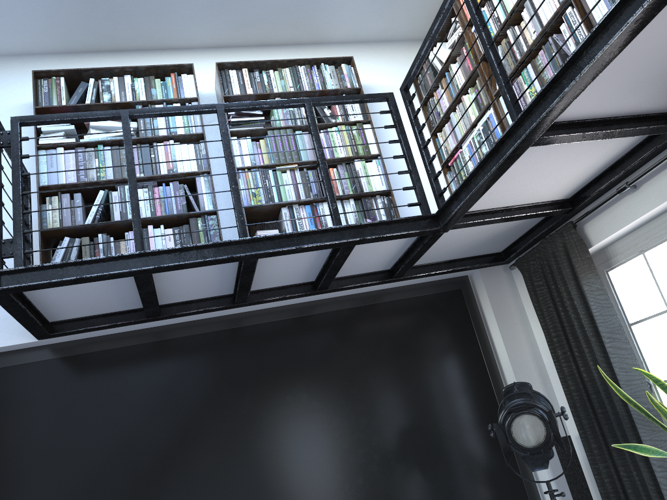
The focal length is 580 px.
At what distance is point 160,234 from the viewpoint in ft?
11.6

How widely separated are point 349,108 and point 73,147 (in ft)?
6.17

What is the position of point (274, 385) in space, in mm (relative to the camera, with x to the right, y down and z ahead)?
(-375, 1008, 3676)

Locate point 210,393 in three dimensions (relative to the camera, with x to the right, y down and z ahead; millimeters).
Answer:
(-761, 1033, 3576)

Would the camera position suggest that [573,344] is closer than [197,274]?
No

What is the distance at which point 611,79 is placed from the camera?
2.23m

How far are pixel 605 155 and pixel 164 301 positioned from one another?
260cm

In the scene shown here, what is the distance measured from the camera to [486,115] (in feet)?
12.5

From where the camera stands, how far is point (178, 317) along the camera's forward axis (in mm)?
3600

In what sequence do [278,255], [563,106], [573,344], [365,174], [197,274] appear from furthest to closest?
1. [365,174]
2. [573,344]
3. [197,274]
4. [278,255]
5. [563,106]

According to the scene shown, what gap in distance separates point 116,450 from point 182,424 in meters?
0.38

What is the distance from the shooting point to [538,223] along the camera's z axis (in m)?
3.74

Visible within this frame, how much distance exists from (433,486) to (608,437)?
1085 mm

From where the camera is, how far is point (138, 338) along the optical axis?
11.9ft

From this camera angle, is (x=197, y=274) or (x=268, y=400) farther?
(x=268, y=400)

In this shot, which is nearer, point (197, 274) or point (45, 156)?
point (197, 274)

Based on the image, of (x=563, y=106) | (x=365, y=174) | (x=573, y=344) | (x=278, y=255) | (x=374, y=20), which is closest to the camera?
(x=563, y=106)

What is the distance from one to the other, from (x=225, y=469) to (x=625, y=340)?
2.40 m

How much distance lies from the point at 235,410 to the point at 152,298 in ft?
3.01

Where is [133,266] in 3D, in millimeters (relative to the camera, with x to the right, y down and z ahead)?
(-953, 190, 2754)

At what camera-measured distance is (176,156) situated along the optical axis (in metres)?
3.75

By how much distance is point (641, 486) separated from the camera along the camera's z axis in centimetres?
309

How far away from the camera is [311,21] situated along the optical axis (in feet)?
14.7
